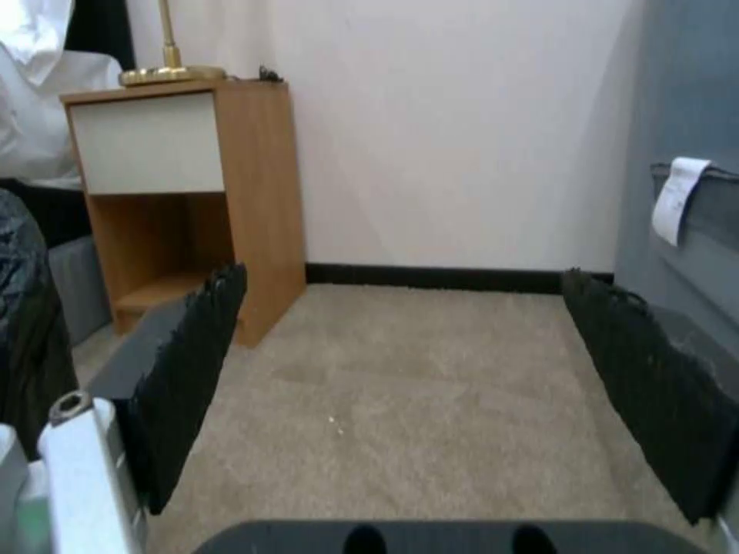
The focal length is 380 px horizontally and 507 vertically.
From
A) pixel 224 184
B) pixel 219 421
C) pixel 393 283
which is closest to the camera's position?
pixel 219 421

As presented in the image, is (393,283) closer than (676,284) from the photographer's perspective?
No

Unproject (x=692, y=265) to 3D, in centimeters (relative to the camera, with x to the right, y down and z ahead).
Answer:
(44.8, -1.3, 51.6)

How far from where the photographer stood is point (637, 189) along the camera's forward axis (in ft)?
2.533

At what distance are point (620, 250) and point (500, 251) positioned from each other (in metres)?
0.269

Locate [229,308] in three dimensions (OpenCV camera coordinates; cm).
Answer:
(-4.1, 0.7, 11.0)

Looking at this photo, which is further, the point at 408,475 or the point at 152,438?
the point at 408,475

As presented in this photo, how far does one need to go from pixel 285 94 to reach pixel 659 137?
84.5 cm

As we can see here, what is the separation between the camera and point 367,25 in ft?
3.109

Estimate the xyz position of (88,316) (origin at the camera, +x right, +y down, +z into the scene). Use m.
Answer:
(-0.717, 0.073, 0.943)

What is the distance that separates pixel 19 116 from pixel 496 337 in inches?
43.26

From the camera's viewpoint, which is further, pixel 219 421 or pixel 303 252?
pixel 303 252

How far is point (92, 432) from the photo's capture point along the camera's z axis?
64 mm

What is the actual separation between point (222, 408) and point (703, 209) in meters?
0.792

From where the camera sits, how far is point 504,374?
734 mm

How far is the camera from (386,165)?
1.020 metres

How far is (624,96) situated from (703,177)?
416mm

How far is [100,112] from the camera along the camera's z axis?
2.627 ft

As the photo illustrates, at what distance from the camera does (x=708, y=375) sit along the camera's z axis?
7.2cm

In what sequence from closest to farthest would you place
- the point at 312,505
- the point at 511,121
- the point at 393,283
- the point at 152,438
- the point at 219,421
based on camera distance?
the point at 152,438 < the point at 312,505 < the point at 219,421 < the point at 511,121 < the point at 393,283

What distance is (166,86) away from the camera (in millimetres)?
745

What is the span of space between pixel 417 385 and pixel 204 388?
65.5cm

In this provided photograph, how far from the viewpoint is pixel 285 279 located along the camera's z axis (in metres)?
1.018
